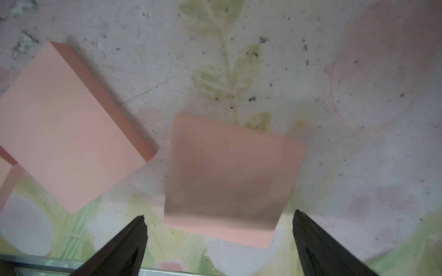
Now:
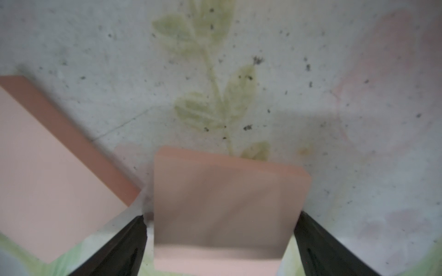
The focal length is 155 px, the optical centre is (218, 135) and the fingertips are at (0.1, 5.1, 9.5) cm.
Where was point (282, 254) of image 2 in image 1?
[276, 223]
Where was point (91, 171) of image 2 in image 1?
[119, 128]
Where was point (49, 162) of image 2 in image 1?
[85, 117]
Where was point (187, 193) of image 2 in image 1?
[197, 153]
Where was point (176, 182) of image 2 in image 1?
[188, 143]
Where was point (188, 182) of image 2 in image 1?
[199, 143]
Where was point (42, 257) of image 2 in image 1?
[66, 205]
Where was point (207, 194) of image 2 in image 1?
[214, 155]
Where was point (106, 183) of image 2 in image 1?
[130, 140]
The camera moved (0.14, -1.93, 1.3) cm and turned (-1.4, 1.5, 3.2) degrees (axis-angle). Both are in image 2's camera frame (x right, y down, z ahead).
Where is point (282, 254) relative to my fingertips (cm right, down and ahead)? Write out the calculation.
Same point in image 1: (276, 223)
Lens distortion: small
Corrected for the turn = (276, 223) rotated by (1.4, -1.5, -3.2) degrees = (275, 214)
Shift in y = 214 − 254 = -40 px
Pixels from centre = 214 − 135 = 79 px
Depth = (focal length × move down − pixels from centre × move ahead) / shift = (155 × (-1.93) − 79 × 1.3) / (-40) = (-299.15 − 102.7) / (-40) = -401.85 / (-40) = 10.0 cm
Right of the camera ≈ 4.2 cm
Down from the camera ≈ 7.1 cm
Offset = (right, down, depth) − fingertips = (4.2, 7.1, 10.0) − (0.1, 5.1, 9.5) = (4.1, 2.0, 0.5) cm
Between the fingers? no
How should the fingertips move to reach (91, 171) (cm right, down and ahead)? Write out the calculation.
Same point in image 1: (119, 128)
Lens distortion: small
Corrected for the turn = (119, 128) rotated by (1.4, -1.5, -3.2) degrees = (113, 130)
Shift in y = 130 − 171 = -41 px
Pixels from centre = 130 − 135 = -5 px
Depth = (focal length × move down − pixels from centre × move ahead) / shift = (155 × (-1.93) − (-5) × 1.3) / (-41) = (-299.15 − (-6.5)) / (-41) = -292.65 / (-41) = 7.1 cm
Right of the camera = (x − centre x) × depth / focal length = (91 − 218) × 7.1 / 155 = -5.8 cm
Down from the camera = (y − centre y) × depth / focal length = (171 − 135) × 7.1 / 155 = 1.6 cm
Offset = (right, down, depth) − fingertips = (-5.8, 1.6, 7.1) − (0.1, 5.1, 9.5) = (-5.9, -3.5, -2.4) cm
Between the fingers? no
